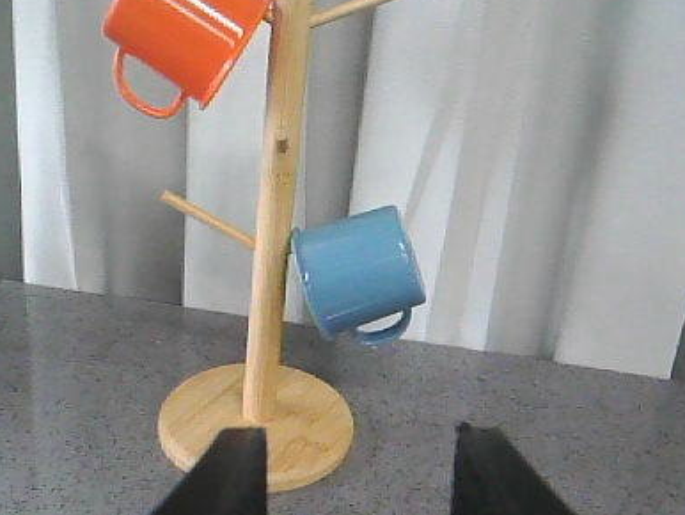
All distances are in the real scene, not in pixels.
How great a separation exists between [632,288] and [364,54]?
27.8 centimetres

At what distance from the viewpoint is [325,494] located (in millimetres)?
551

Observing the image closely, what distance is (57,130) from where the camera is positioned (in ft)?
2.240

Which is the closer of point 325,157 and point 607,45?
point 607,45

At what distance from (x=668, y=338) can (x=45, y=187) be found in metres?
0.517

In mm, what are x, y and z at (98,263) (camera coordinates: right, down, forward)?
(-209, 6, 756)

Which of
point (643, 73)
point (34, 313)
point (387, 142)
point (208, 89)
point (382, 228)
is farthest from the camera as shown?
point (34, 313)

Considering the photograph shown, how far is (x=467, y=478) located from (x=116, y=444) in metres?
0.508

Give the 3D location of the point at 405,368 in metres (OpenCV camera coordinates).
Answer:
(0.050, 0.089, 0.694)

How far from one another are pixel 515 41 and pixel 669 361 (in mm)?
293

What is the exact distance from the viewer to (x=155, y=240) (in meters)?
0.754

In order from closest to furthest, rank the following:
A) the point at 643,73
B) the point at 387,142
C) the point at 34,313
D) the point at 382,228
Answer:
1. the point at 382,228
2. the point at 643,73
3. the point at 387,142
4. the point at 34,313

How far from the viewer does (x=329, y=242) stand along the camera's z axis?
0.531 meters

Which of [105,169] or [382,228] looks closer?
[382,228]

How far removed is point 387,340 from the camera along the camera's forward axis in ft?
1.907

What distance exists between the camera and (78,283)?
751 millimetres

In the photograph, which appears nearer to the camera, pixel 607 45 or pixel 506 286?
pixel 607 45

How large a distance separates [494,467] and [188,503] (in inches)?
1.35

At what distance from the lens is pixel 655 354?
0.710m

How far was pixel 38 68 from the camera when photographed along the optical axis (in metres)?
0.664

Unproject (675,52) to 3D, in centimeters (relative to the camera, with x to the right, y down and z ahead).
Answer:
(22.8, -14.0, 60.3)

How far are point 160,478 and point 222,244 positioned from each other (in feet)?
0.738

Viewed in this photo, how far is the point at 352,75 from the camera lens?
673mm
